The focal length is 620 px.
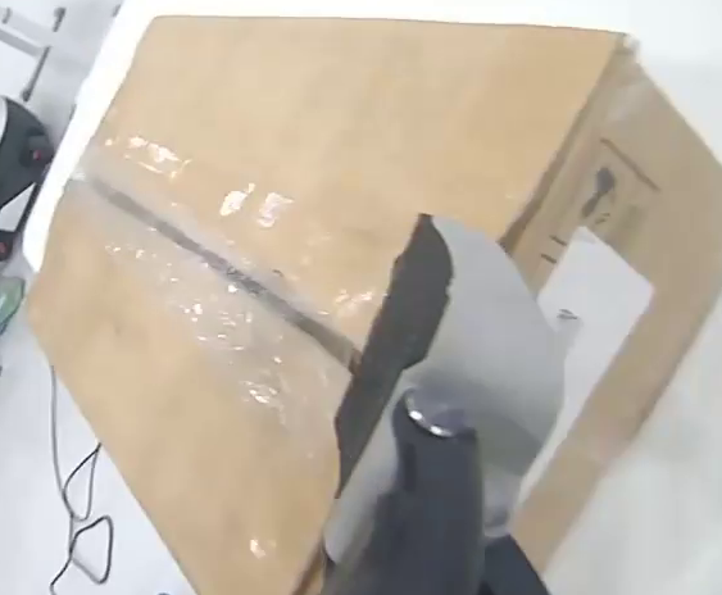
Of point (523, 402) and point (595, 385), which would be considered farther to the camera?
point (595, 385)

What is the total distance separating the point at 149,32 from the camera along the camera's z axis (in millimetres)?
391

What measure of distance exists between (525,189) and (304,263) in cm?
8.8

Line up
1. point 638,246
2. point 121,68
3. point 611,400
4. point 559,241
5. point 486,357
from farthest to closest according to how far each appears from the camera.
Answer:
point 121,68 > point 611,400 > point 638,246 > point 559,241 > point 486,357

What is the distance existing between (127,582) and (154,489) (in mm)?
1322

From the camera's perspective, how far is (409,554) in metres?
0.076

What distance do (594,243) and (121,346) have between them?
0.227 meters

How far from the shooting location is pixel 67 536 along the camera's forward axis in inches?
61.29

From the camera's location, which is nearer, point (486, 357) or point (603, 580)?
point (486, 357)

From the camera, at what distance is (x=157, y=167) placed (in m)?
0.344

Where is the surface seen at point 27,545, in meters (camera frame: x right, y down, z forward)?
(-0.950, 0.745, 1.641)

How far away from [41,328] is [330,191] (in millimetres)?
255

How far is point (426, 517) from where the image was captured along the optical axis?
8.0 centimetres

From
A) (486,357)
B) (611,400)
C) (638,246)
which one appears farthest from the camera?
(611,400)

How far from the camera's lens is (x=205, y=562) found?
0.815 feet

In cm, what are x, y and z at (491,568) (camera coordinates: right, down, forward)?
(1.7, 3.7, 9.4)

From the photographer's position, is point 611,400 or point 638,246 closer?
point 638,246

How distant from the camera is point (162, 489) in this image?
0.904 ft

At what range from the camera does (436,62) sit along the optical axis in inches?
9.33

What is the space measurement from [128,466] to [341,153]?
18.3 cm

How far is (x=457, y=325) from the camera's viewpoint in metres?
0.097

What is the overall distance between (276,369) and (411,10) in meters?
0.340

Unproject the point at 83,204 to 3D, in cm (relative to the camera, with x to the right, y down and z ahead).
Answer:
(-18.7, -6.1, 38.9)
